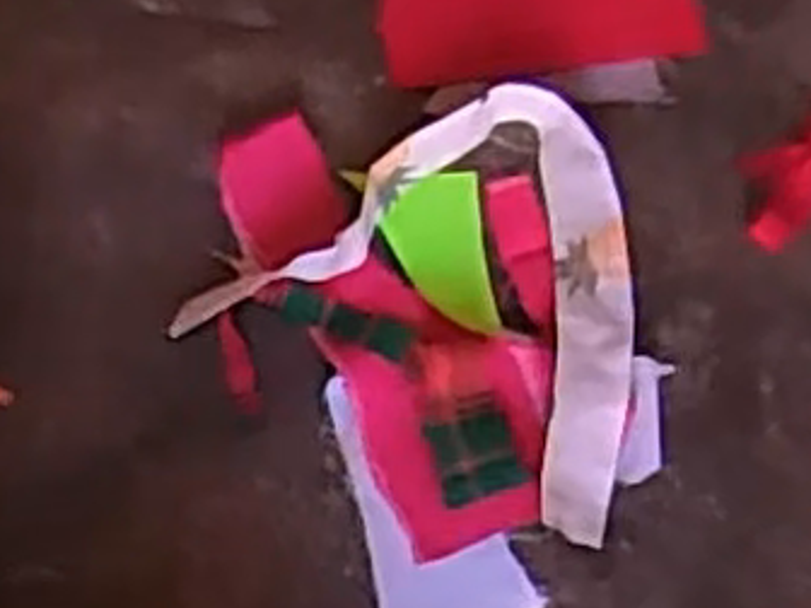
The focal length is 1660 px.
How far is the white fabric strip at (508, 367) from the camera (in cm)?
69.9
